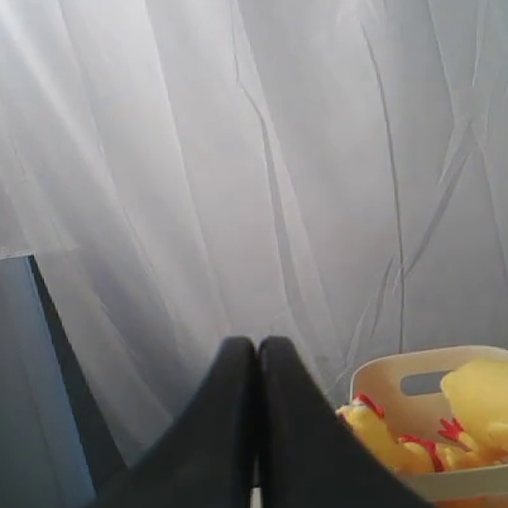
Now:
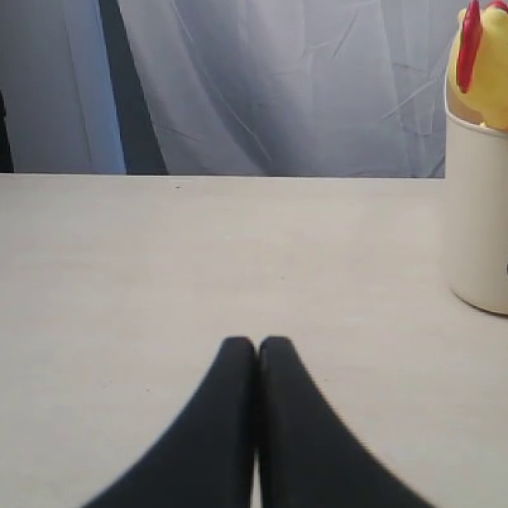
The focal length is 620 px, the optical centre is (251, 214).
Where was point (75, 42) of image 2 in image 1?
[34, 378]
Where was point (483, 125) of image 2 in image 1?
hidden
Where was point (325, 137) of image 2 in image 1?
hidden
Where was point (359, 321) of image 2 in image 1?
out of view
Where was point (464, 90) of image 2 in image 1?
hidden
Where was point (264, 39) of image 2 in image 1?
[203, 356]
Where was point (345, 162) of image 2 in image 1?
hidden
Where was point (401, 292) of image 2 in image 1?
out of view
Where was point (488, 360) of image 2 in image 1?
out of view
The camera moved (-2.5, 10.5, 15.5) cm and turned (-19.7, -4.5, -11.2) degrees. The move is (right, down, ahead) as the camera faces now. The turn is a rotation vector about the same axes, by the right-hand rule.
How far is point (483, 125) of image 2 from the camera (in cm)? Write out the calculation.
In image 1: hidden, so can't triangulate
Depth ≈ 41.0 cm
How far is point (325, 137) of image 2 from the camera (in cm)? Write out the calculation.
In image 1: hidden, so can't triangulate
Depth ≈ 87.1 cm
